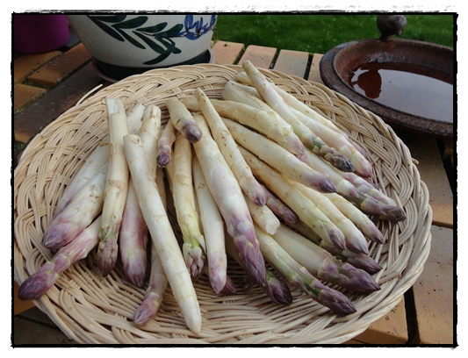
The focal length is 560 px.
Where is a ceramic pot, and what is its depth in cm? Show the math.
Location: (144, 39)
Edges: (81, 39), (211, 38)
Apparent span = sqrt((211 - 81)^2 + (39 - 38)^2) = 130 px
Actual span ≈ 18.0 cm
Distance = focal length * actual span / apparent span = 560 * 18.0 / 130 = 77.5 cm
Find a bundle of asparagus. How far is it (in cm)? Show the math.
Location: (222, 201)
Edges: (59, 206), (401, 209)
Apparent span = sqrt((401 - 59)^2 + (209 - 206)^2) = 342 px
Actual span ≈ 33.0 cm
Distance = focal length * actual span / apparent span = 560 * 33.0 / 342 = 54.0 cm
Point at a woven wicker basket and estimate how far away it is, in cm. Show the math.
Location: (220, 313)
Edges: (17, 222), (428, 236)
Apparent span = sqrt((428 - 17)^2 + (236 - 222)^2) = 411 px
Actual span ≈ 39.2 cm
Distance = focal length * actual span / apparent span = 560 * 39.2 / 411 = 53.4 cm
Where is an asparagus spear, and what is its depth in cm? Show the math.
Location: (162, 232)
Edges: (127, 136), (198, 332)
Apparent span = sqrt((198 - 127)^2 + (332 - 136)^2) = 208 px
Actual span ≈ 18.9 cm
Distance = focal length * actual span / apparent span = 560 * 18.9 / 208 = 50.9 cm
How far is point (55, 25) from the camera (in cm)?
96.6
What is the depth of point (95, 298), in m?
0.50
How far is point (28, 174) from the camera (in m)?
0.57
